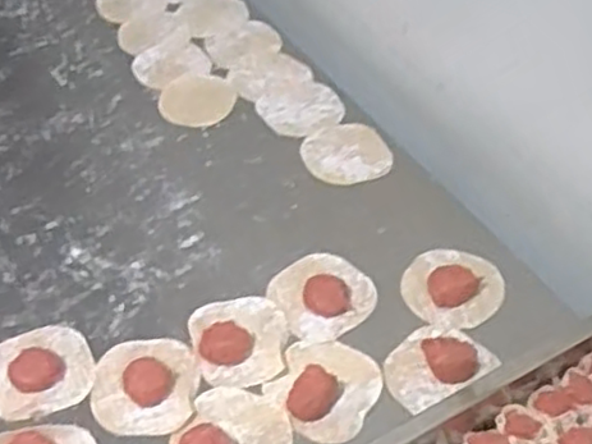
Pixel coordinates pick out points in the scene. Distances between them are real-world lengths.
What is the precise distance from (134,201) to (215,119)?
0.128m

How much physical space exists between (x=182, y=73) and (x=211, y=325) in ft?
1.104

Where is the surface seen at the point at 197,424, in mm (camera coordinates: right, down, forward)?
(-71, 145, 599)

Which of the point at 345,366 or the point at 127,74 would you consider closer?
the point at 345,366

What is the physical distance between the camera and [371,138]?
0.814 metres

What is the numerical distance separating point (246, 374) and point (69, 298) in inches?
6.57

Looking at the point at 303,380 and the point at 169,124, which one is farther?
the point at 169,124

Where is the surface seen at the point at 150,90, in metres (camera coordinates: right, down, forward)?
(-0.151, -0.137, 0.871)

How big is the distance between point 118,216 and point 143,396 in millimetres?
194

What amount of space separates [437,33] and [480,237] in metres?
0.202

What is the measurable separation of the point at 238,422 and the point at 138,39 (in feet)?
1.595

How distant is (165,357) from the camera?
25.51 inches

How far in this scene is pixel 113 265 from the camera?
0.712 m

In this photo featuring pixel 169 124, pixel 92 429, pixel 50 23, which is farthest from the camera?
pixel 50 23

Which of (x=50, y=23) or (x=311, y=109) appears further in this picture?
(x=50, y=23)

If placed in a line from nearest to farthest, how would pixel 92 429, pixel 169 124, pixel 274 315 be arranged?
pixel 92 429, pixel 274 315, pixel 169 124

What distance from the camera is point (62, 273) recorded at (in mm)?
706

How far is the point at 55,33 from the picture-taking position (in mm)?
936

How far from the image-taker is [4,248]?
28.71 inches

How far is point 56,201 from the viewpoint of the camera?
764 millimetres

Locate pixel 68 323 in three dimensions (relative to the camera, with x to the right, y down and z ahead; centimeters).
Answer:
(-18.3, 8.1, 67.2)

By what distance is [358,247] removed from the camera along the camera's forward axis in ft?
2.349

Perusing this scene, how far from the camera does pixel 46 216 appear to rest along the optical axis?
2.463ft
